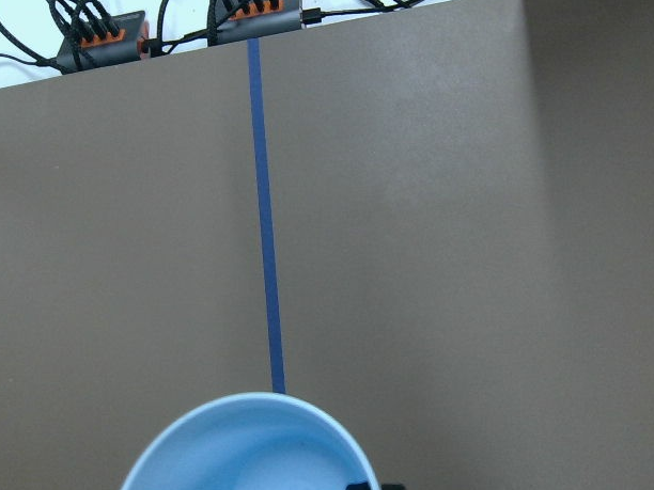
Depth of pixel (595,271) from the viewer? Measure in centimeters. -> 34.4 cm
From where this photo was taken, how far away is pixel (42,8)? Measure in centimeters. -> 57.6 cm
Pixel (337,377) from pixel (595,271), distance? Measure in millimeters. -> 200 mm
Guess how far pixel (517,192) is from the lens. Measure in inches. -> 14.1 in
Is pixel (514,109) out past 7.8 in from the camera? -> Yes
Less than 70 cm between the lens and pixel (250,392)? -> Yes
